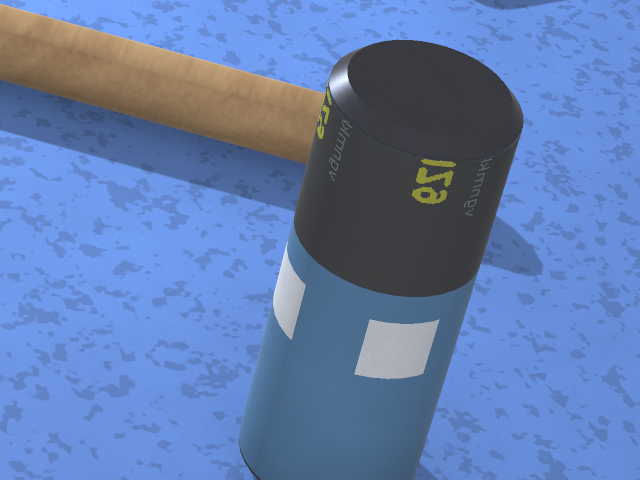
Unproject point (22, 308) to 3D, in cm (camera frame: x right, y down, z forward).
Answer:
(-9.1, 2.1, 79.9)

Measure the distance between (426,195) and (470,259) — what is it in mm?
32

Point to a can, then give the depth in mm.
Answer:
[379, 263], 695 mm

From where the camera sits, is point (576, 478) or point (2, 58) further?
point (2, 58)

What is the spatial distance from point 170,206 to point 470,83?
18.4 centimetres

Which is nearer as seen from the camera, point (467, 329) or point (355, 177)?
point (355, 177)

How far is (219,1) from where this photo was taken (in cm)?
96.6

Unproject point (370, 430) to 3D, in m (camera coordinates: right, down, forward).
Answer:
(0.014, 0.053, 0.730)

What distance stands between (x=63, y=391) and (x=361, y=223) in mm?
128

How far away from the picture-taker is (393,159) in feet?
2.220

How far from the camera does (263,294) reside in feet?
2.723

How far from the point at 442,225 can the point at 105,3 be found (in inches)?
11.55

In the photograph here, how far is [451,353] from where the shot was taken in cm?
73.4

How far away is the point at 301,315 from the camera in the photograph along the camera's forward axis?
71.7 cm

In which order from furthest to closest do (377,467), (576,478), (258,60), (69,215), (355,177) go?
(258,60), (69,215), (576,478), (377,467), (355,177)

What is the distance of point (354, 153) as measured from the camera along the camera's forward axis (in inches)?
26.87

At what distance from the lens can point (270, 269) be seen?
2.760 ft

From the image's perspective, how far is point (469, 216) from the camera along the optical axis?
69.2 cm
